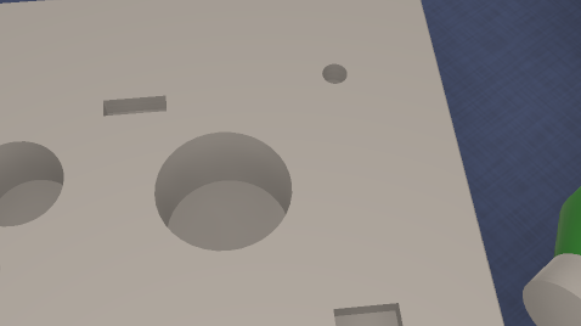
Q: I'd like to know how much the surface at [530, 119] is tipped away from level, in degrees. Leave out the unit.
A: 0
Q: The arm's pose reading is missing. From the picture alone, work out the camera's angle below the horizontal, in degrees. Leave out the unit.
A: 58
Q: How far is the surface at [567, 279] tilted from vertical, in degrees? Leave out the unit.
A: 59
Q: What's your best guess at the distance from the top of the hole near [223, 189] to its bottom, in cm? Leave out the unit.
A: 2.9
